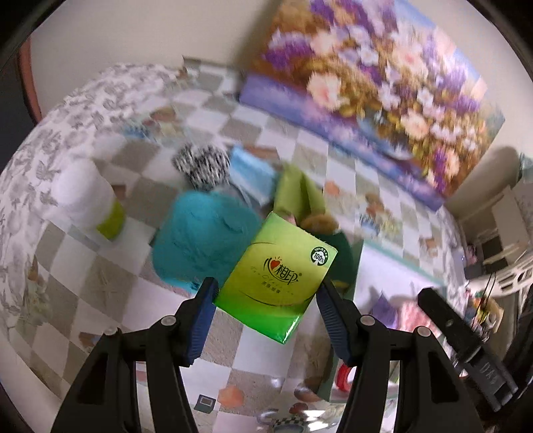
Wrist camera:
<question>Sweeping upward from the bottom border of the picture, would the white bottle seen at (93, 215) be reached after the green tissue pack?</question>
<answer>yes</answer>
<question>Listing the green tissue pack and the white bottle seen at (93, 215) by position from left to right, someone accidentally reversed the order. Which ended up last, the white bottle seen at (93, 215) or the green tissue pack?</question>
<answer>the white bottle</answer>
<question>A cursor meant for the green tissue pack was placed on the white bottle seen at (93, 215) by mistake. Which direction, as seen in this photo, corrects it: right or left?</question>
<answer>right</answer>
